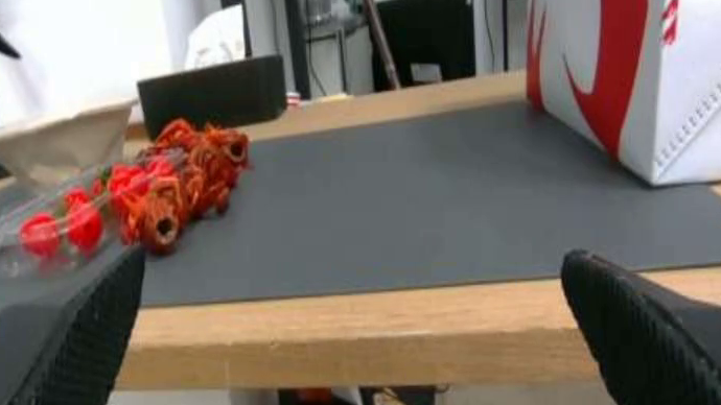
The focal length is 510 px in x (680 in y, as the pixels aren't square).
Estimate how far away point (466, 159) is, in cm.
44.0
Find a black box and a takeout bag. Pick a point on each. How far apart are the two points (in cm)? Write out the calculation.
Black box: pixel (231, 94), depth ≈ 81.9 cm
Takeout bag: pixel (667, 52), depth ≈ 29.1 cm
Difference across the image ≈ 34.2 cm
Depth difference = 81.9 - 29.1 = 52.8 cm
Total distance = √(difference across the image² + depth difference²) = √(34.2² + 52.8²) = 62.9 cm
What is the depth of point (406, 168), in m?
0.450
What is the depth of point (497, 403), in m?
1.418
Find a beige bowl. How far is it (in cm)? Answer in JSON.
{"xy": [46, 149], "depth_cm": 60.6}
